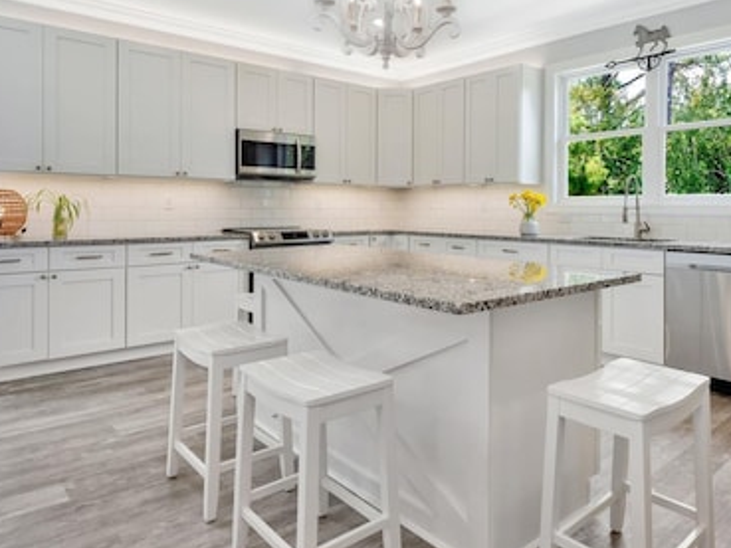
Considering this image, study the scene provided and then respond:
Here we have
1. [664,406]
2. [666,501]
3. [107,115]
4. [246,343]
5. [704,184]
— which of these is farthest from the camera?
[107,115]

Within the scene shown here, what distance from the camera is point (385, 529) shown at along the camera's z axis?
1.83 metres

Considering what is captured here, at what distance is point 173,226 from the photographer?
5.23 m

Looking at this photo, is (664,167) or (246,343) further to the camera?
(664,167)

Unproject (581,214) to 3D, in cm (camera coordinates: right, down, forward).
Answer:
(183, -50, 463)

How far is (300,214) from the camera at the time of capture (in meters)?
5.94

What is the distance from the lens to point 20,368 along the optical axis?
4.22m

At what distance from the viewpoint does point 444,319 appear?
1.87m

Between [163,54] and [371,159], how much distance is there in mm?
2176

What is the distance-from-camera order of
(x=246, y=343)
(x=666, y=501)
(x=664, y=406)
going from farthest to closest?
(x=246, y=343), (x=666, y=501), (x=664, y=406)

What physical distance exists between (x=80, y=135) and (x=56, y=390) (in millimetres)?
1826

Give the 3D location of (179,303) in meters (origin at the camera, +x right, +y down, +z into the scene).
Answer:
(-1.37, 0.21, 4.67)

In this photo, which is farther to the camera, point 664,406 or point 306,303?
point 306,303

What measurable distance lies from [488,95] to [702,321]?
108 inches

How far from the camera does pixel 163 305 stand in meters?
4.60

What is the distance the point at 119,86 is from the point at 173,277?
59.4 inches

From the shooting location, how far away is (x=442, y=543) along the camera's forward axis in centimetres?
195

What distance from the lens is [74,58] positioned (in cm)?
439

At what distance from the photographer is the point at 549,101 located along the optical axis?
483 centimetres

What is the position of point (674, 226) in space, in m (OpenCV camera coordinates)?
(2.29, -0.35, 3.99)

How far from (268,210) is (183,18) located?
5.95ft

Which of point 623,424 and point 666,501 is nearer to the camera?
point 623,424

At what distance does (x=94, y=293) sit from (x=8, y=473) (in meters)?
1.79
